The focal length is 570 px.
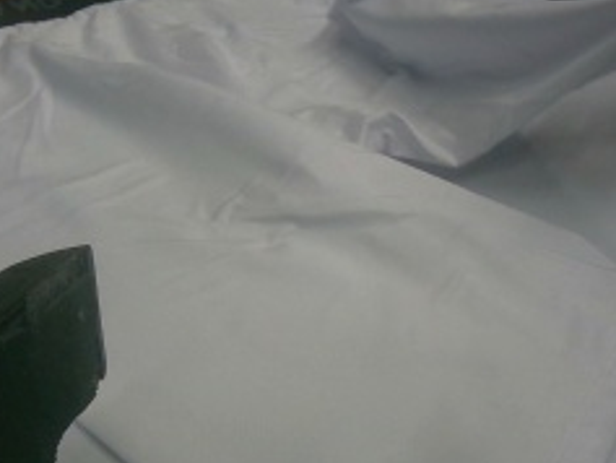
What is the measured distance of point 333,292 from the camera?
0.219m

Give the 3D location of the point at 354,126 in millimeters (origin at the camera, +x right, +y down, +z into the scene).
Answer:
(26, -57, 307)

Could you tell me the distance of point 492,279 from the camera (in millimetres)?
233

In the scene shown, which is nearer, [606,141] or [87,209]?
[87,209]

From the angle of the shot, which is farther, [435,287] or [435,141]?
[435,141]

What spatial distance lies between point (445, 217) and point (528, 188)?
0.059 m

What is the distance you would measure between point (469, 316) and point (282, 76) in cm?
20.8

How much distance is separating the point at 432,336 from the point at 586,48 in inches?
6.25

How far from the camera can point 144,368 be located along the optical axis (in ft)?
0.608

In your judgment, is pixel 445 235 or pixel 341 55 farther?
pixel 341 55

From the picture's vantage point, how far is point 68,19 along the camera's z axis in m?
0.389

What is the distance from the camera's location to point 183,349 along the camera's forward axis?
19.2 centimetres

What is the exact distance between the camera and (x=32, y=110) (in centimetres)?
30.0

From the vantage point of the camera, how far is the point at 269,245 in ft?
0.777

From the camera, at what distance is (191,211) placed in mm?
249

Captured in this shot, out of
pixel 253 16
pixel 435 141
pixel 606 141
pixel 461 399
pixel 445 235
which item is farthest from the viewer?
pixel 253 16

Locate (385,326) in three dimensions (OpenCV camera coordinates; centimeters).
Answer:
(2.9, 3.5, 20.8)

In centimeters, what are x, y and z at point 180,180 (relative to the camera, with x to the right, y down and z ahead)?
(-5.9, -2.3, 26.4)

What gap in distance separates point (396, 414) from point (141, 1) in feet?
1.223

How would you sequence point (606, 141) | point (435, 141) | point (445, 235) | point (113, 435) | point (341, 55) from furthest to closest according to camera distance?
point (341, 55)
point (606, 141)
point (435, 141)
point (445, 235)
point (113, 435)

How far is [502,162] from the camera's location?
30.6 cm

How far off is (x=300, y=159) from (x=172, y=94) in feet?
0.255

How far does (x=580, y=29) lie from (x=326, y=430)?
21.3 cm
